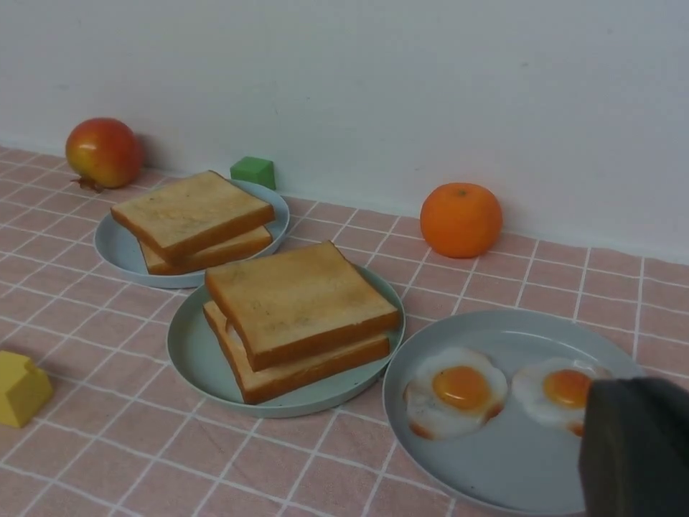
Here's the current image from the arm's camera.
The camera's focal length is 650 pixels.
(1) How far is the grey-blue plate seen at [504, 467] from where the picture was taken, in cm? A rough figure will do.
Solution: 42cm
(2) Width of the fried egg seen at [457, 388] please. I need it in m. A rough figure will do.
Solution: 0.08m
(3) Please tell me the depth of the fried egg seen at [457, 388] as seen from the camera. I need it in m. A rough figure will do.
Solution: 0.46m
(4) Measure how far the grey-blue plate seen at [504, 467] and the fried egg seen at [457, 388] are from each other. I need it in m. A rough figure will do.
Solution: 0.07m
